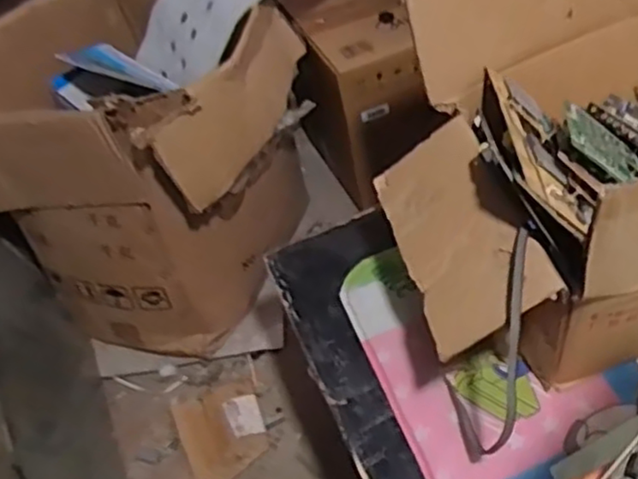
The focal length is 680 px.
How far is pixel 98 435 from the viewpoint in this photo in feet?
3.581

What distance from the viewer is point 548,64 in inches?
30.60

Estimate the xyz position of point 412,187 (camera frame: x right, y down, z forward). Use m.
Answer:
(0.101, -0.056, 0.702)

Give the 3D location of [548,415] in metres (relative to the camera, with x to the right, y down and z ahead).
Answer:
(0.229, 0.173, 0.652)

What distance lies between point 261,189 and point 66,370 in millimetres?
391

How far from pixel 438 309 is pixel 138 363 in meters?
0.710

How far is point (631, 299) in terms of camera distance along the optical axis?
1.786 ft

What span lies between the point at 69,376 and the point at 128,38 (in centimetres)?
55.5

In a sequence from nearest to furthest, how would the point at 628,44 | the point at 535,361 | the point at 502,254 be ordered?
1. the point at 502,254
2. the point at 535,361
3. the point at 628,44

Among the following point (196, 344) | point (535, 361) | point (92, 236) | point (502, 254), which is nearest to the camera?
point (502, 254)

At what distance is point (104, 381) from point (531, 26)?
83.6cm

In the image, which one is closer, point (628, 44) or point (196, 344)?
point (628, 44)

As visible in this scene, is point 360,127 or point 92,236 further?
point 360,127

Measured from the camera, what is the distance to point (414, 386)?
0.711 m

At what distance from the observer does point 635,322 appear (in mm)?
584

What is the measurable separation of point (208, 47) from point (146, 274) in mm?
338

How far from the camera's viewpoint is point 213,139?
891mm

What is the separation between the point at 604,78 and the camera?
0.809 metres

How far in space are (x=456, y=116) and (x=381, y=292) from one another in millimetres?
227

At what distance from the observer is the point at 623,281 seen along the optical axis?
51.6 cm

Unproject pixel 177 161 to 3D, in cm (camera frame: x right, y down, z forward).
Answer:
(-16.4, -9.7, 85.9)

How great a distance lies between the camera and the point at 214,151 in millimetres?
899
